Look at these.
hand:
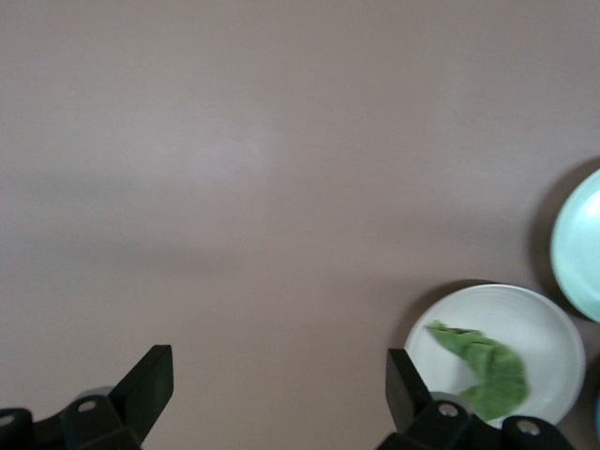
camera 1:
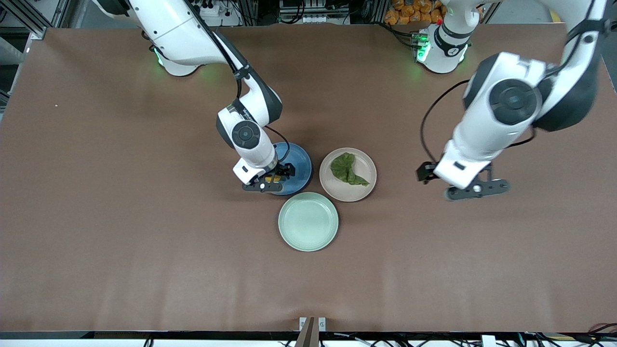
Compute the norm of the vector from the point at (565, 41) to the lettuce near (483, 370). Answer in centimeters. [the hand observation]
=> 37.6 centimeters
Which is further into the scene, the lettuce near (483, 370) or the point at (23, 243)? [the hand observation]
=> The point at (23, 243)
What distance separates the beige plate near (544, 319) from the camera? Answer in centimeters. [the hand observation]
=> 41.2 centimeters
